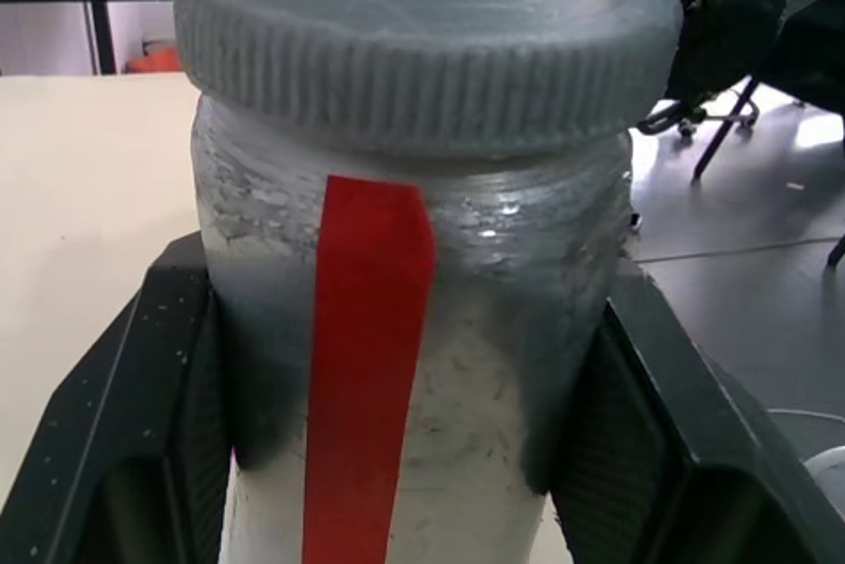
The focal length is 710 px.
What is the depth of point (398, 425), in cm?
6.6
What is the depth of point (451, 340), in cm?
6.2
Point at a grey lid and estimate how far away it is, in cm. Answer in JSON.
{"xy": [280, 47], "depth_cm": 5.6}
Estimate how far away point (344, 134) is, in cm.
5.6
